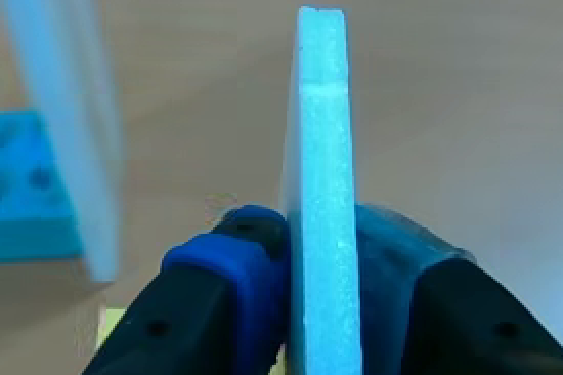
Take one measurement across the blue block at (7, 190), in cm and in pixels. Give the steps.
Physical size ~ 3.5 cm
Opposite edges: (3, 112), (12, 261)
Apparent size = sqrt((12 - 3)**2 + (261 - 112)**2) = 149 px
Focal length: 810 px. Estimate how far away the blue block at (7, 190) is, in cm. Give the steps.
Distance = focal length * physical size / apparent size = 810 * 3.5 / 149 = 19.0 cm
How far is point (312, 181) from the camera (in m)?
0.098
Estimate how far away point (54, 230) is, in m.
0.182
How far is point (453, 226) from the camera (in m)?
0.201
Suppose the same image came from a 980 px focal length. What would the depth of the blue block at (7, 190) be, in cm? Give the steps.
Distance = focal length * physical size / apparent size = 980 * 3.5 / 149 = 23.0 cm
